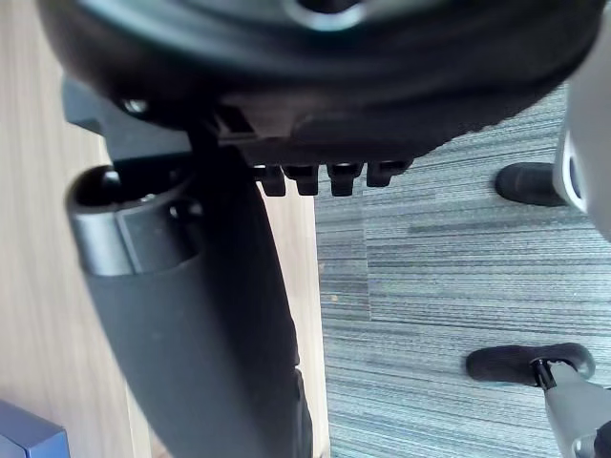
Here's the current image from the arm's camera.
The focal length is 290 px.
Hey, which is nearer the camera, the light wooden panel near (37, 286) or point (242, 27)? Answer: Point (242, 27)
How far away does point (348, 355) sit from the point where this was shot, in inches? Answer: Around 25 inches
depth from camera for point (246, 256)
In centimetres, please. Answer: Around 6 centimetres
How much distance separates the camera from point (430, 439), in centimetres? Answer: Around 58 centimetres
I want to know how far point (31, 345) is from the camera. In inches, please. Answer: Around 12 inches
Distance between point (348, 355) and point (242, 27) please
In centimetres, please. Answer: Around 68 centimetres
